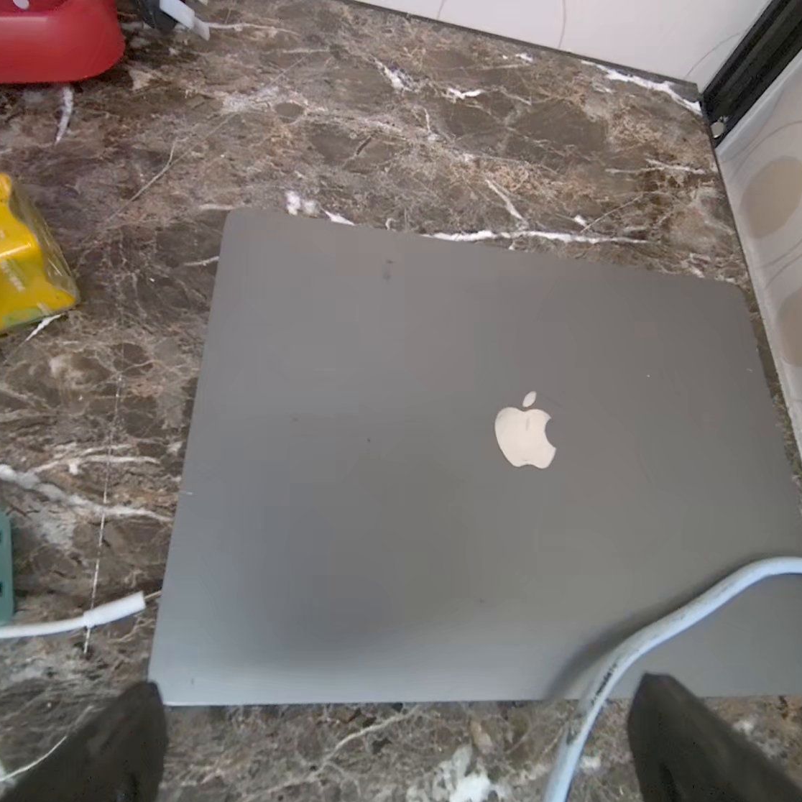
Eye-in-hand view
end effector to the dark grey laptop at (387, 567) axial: 9.5 cm
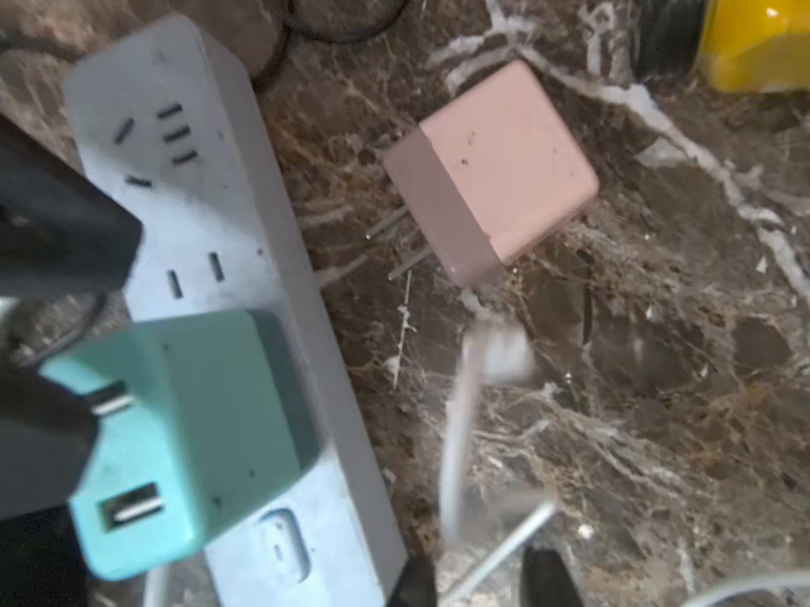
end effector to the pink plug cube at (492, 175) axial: 7.2 cm
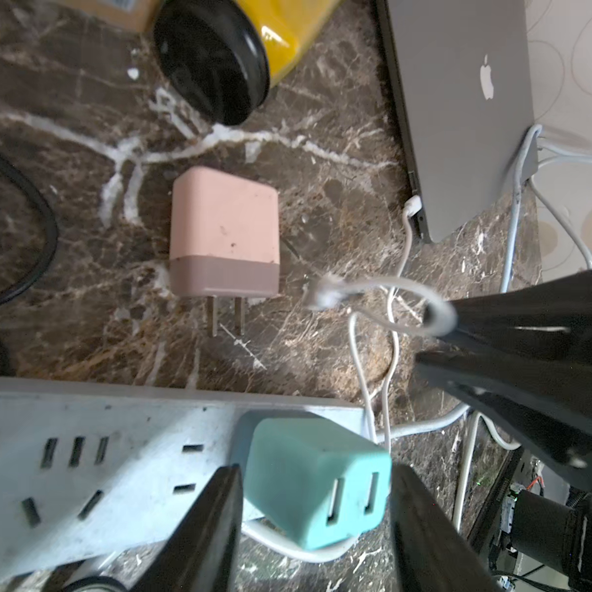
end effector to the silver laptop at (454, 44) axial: 27.8 cm
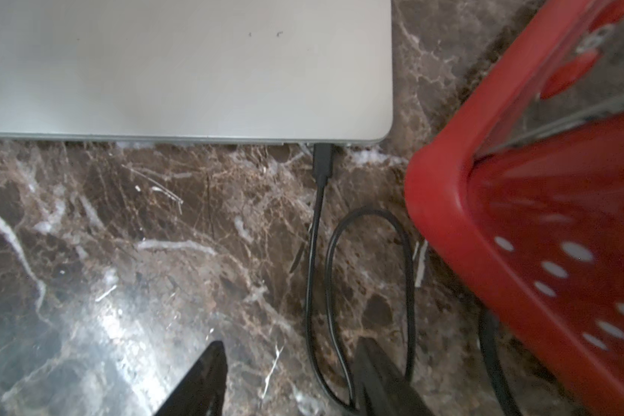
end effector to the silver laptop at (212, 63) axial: 8.1 cm
